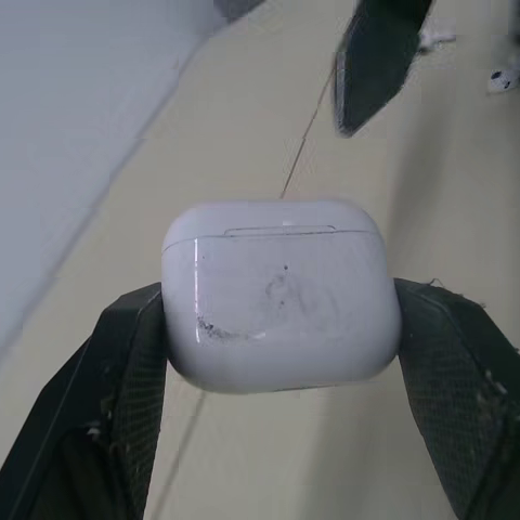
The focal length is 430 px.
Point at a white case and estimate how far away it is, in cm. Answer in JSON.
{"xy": [282, 293], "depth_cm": 8.3}
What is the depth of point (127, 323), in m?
0.075
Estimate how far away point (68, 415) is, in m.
0.060
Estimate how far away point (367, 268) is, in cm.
8.8
